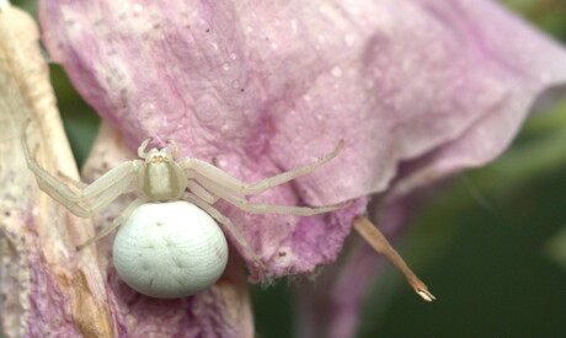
the white crab spider length: 19 mm.
estimated 3D distance, the dried stem at (390, 255) to the white crab spider at (166, 219): 16 mm.
